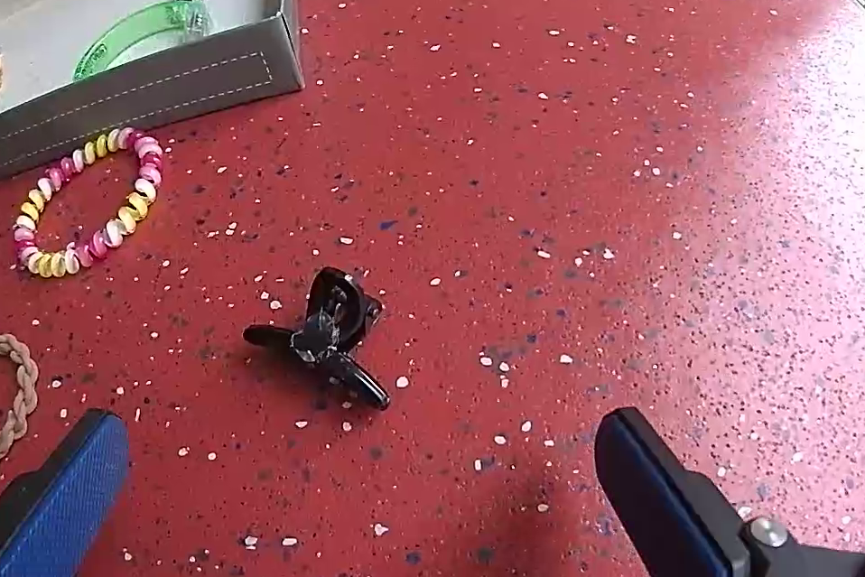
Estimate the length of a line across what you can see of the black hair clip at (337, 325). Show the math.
Actual size ~ 2.4 cm
Opposite edges: (314, 371), (358, 286)
Apparent size = sqrt((358 - 314)**2 + (371 - 286)**2) = 96 px
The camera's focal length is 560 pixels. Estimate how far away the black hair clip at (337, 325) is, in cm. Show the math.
Distance from the camera = focal length * actual size / apparent size = 560 * 2.4 / 96 = 14.0 cm
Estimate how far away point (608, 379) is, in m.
0.134
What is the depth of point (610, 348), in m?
0.138
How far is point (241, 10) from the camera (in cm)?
25.5
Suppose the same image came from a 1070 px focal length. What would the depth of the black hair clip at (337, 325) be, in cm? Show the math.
Distance from the camera = focal length * actual size / apparent size = 1070 * 2.4 / 96 = 26.8 cm
